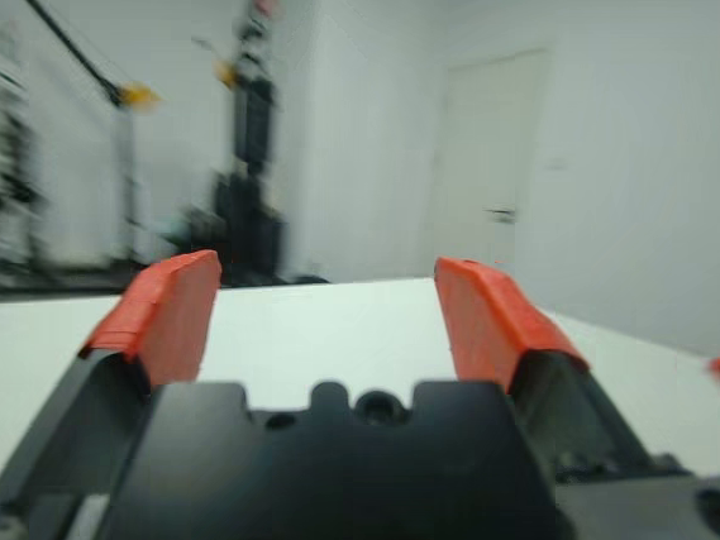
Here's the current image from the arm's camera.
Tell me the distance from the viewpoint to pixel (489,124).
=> Close to 2.86 m.
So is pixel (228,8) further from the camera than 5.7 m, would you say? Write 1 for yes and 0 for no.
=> 0
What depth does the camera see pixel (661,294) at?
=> The camera is 2.06 m from pixel (661,294).
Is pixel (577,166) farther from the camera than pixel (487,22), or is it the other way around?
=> It's pixel (487,22).
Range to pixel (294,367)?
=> The camera is 0.38 m from pixel (294,367).
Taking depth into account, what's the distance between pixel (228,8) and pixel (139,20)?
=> ~0.62 m
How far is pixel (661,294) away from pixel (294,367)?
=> Roughly 2.32 m in a straight line.
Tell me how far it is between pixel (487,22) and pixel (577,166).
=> About 1.26 m.
